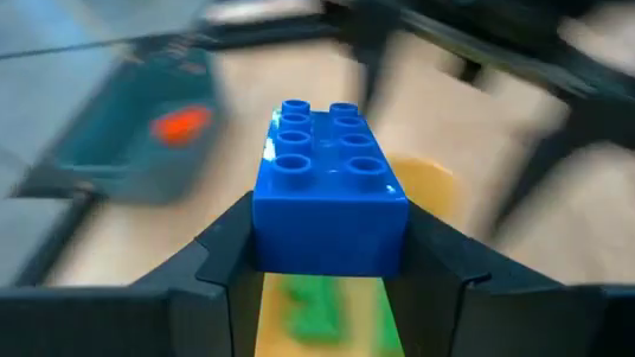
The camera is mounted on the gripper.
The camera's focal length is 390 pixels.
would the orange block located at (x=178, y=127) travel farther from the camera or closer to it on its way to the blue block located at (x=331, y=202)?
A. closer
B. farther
A
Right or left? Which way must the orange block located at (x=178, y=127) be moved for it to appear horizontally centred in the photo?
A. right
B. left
A
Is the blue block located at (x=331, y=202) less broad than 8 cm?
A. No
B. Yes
B
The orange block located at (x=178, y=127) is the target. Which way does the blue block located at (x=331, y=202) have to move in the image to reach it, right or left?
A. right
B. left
B
